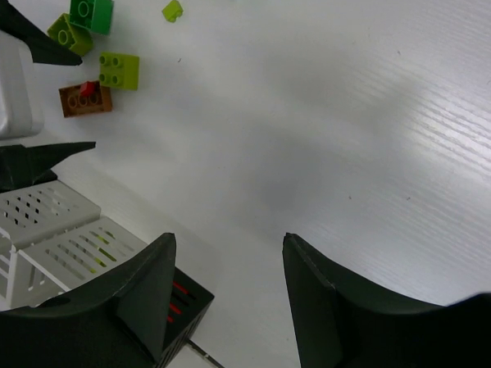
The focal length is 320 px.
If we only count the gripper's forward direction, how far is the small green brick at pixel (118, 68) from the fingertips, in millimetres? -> 202 mm
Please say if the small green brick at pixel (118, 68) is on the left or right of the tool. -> left
